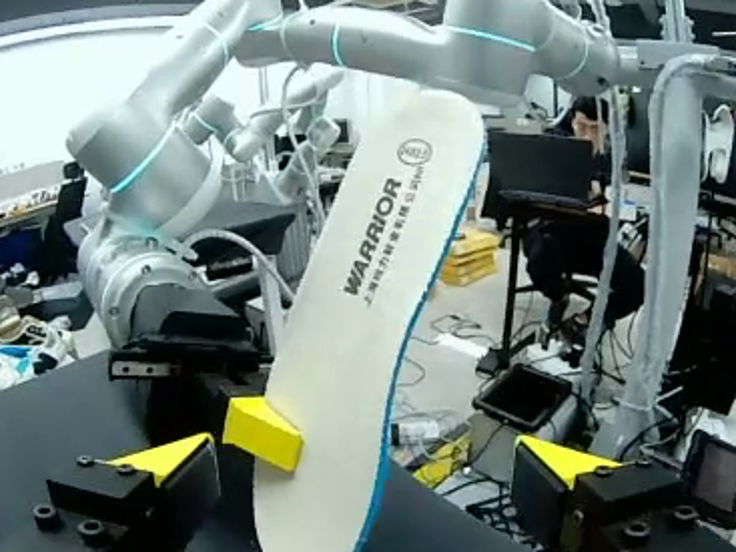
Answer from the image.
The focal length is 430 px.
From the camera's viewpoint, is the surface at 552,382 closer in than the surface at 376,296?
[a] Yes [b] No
[b]
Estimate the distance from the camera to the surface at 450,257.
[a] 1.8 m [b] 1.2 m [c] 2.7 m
[c]
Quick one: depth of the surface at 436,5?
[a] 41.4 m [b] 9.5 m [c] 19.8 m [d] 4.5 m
[d]
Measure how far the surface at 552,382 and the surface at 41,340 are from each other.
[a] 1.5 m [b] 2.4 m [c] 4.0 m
[a]
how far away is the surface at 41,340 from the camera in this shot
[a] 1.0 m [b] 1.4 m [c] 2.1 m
[a]
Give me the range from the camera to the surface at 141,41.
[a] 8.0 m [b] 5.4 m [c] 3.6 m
[c]
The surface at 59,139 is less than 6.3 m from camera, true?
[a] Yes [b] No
[a]
